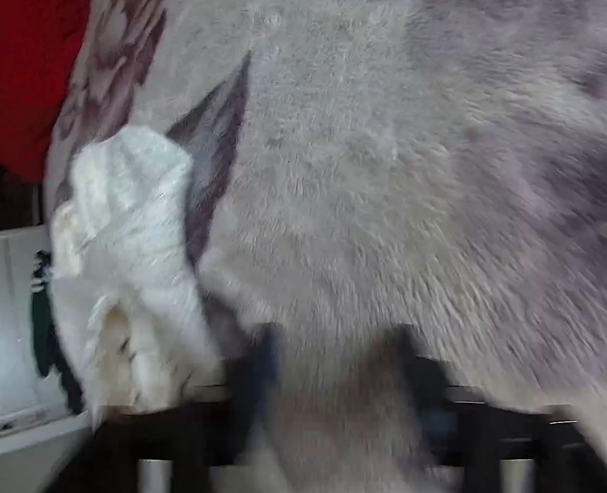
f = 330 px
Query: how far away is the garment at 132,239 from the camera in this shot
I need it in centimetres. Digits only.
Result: 21
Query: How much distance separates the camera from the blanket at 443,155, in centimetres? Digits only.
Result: 12
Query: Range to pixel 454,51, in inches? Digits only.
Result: 4
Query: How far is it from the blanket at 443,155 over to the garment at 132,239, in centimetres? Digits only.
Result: 20
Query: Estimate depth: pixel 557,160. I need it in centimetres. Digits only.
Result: 9
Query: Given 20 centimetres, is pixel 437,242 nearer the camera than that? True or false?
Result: true
